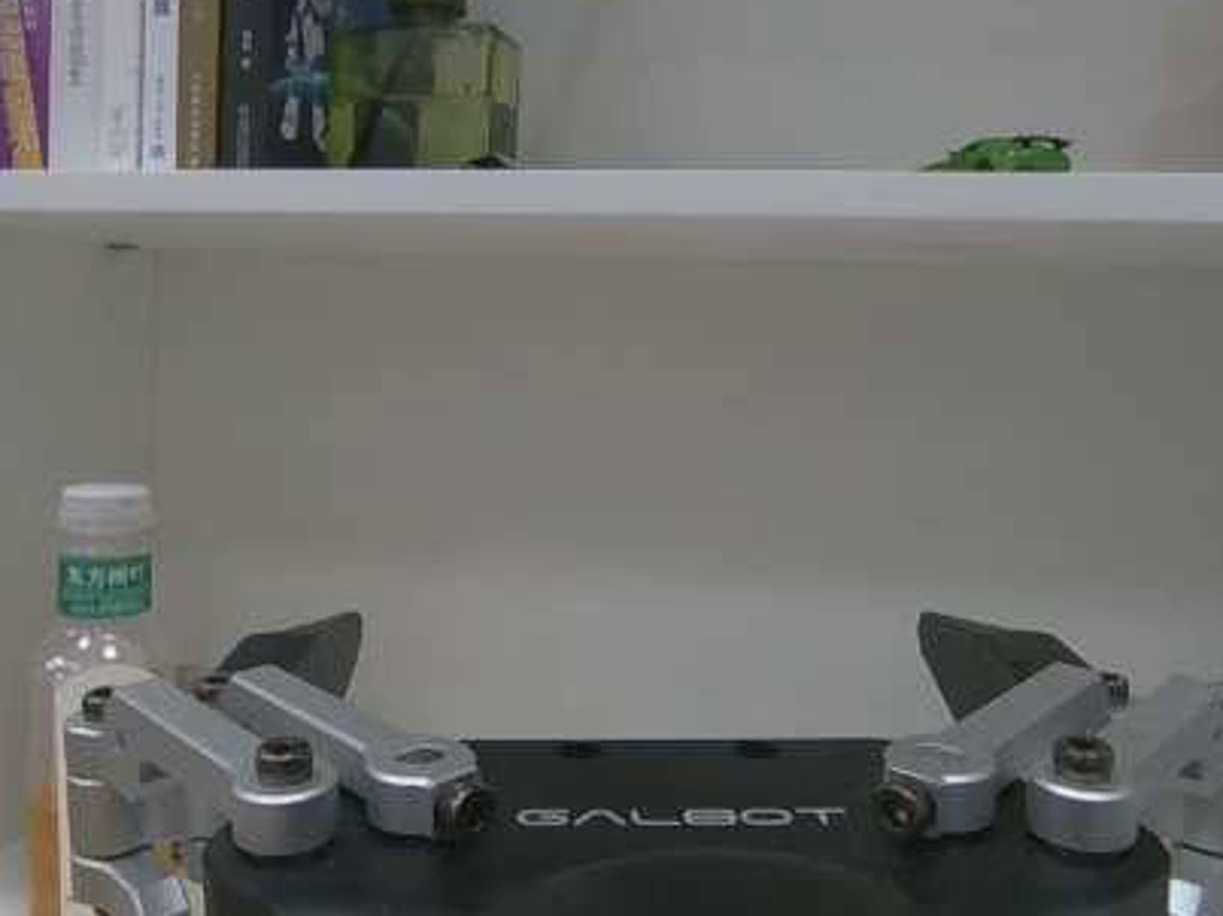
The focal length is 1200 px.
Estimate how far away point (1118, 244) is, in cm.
52.6
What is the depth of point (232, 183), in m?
0.497
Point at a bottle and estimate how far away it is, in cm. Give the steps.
Position in the image: (426, 86)
Edges: (332, 68), (517, 68)
Size in the image = 517 − 332 = 185 px
Physical size ≈ 9.4 cm
Distance from the camera = focal length × physical size / size in the image = 1200 × 9.4 / 185 = 61.0 cm
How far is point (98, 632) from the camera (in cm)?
53.3
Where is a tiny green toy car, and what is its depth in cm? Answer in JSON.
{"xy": [1033, 150], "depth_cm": 49.2}
